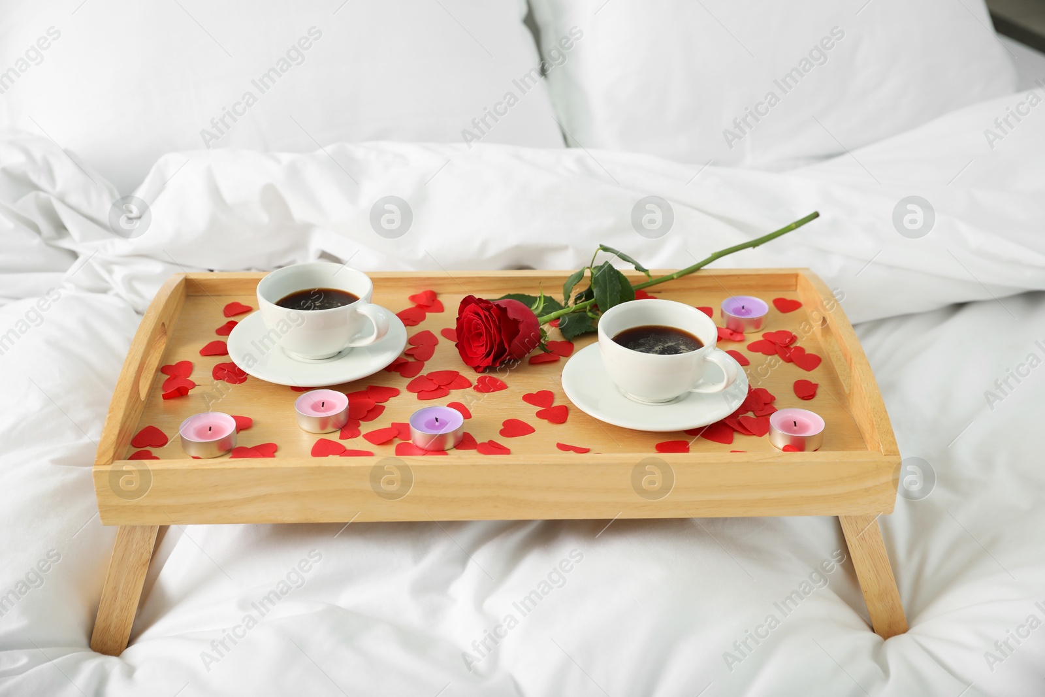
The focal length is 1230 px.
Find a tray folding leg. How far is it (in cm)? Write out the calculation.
Pixel: (123, 588)
Opposite edges: (104, 653), (140, 526)
Size in pixels = √((140 - 104)² + (653 - 526)²) = 132 px
True size ≈ 8.9 cm
Depth = focal length × true size / size in pixels = 1230 × 8.9 / 132 = 82.9 cm
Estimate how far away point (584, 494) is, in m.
0.811
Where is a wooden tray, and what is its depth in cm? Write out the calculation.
Pixel: (489, 475)
Opposite edges: (107, 425), (884, 425)
Size in pixels = 884 - 107 = 777 px
True size ≈ 51.6 cm
Depth = focal length × true size / size in pixels = 1230 × 51.6 / 777 = 81.7 cm
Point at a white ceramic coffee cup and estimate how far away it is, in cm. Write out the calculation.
Pixel: (658, 366)
Opposite edges: (599, 334), (736, 373)
Size in pixels = √((736 - 599)² + (373 - 334)²) = 142 px
True size ≈ 9.8 cm
Depth = focal length × true size / size in pixels = 1230 × 9.8 / 142 = 84.9 cm
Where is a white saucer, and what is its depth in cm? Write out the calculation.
Pixel: (637, 414)
Opposite edges: (562, 387), (736, 409)
Size in pixels = √((736 - 562)² + (409 - 387)²) = 175 px
True size ≈ 12.2 cm
Depth = focal length × true size / size in pixels = 1230 × 12.2 / 175 = 85.7 cm
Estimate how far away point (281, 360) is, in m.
0.899
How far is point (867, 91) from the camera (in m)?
1.309
